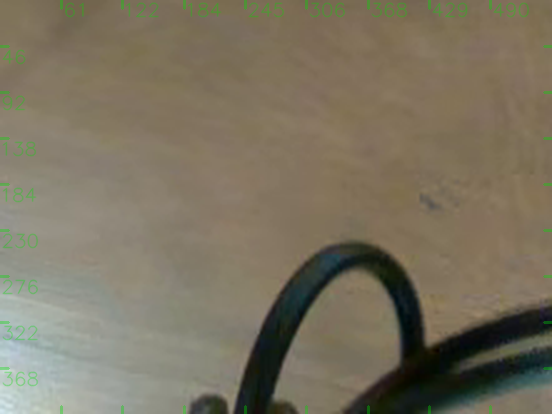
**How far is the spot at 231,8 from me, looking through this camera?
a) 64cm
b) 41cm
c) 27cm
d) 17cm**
c) 27cm

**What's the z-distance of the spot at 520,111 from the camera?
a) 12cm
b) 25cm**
b) 25cm

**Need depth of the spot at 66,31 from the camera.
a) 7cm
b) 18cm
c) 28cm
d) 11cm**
c) 28cm

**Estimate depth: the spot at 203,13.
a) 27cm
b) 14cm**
a) 27cm

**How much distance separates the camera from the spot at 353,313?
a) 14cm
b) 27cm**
b) 27cm

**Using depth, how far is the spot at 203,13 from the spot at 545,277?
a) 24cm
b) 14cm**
b) 14cm

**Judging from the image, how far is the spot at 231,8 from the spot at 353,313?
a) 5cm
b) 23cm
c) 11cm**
c) 11cm

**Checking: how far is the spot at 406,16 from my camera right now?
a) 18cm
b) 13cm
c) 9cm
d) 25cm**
d) 25cm

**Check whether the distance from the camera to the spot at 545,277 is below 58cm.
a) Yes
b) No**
a) Yes

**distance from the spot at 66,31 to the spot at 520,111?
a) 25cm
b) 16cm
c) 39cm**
b) 16cm

